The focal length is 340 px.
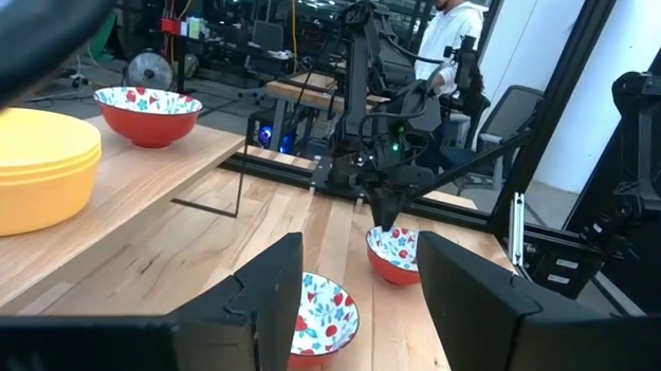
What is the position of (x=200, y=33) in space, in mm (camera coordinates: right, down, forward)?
(-1485, -1739, 3914)

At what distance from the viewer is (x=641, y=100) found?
0.673 metres

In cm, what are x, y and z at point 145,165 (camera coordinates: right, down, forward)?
(-20.2, -2.2, 37.4)

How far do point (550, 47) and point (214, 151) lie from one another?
12.470 feet

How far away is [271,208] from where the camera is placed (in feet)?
2.136

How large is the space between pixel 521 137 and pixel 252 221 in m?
0.544

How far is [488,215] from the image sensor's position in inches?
31.08

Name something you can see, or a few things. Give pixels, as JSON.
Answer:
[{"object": "person", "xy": [456, 38]}]

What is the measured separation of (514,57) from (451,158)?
1.714m

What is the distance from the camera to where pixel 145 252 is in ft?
1.532

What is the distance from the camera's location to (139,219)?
298mm

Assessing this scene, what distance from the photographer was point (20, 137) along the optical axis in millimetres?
276

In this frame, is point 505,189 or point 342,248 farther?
point 505,189

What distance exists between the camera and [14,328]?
0.035 meters

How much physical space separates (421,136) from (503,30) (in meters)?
3.475

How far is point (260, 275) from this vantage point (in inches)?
2.92

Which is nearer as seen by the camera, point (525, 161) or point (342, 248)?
point (342, 248)
